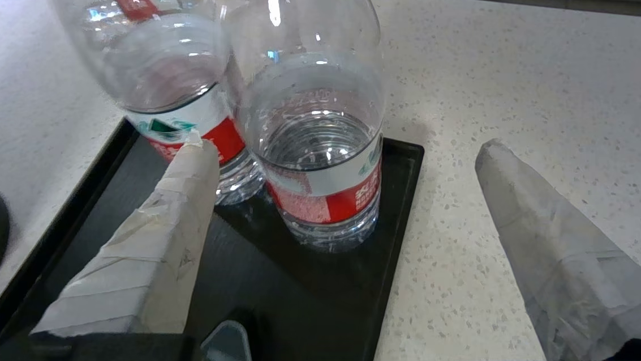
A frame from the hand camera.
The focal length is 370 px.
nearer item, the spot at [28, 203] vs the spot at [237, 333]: The spot at [237, 333]
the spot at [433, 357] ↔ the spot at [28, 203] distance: 32 cm
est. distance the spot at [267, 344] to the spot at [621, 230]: 24 cm
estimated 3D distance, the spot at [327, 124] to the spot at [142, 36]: 9 cm
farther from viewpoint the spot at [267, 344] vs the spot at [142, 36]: The spot at [267, 344]
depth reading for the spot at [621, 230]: 24 cm
